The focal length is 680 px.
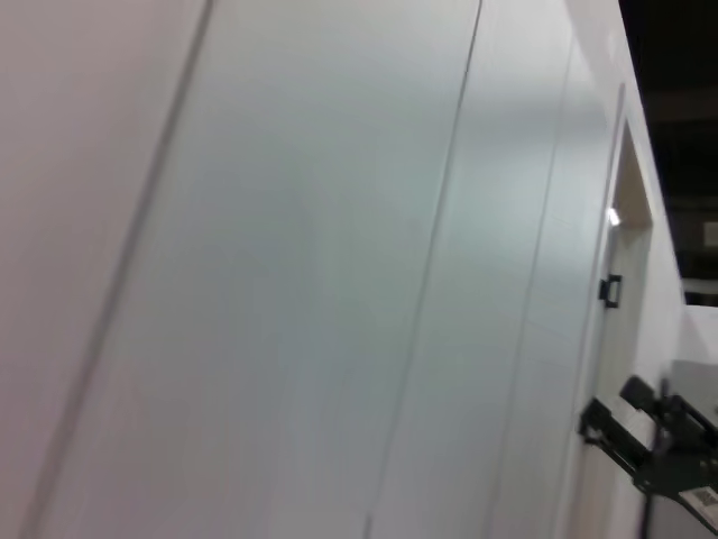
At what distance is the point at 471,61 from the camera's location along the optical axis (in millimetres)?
528

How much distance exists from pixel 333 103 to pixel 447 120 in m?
0.14

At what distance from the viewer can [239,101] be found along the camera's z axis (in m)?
0.32

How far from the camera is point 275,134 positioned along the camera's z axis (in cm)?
34.4

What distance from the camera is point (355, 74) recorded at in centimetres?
39.7

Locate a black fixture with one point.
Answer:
[607,292]

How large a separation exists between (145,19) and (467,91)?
12.03 inches

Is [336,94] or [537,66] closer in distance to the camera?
[336,94]

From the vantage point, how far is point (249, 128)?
328mm

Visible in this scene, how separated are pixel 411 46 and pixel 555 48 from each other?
306 mm

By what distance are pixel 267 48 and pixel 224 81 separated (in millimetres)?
35

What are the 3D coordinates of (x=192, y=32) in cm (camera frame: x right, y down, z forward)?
(-6.8, -10.3, 29.5)

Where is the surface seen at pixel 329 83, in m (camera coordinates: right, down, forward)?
(-0.012, -0.104, 0.377)

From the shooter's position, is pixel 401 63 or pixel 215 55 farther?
pixel 401 63

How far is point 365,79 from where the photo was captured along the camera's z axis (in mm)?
406

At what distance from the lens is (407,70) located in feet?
1.47

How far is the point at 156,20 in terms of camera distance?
0.28 meters
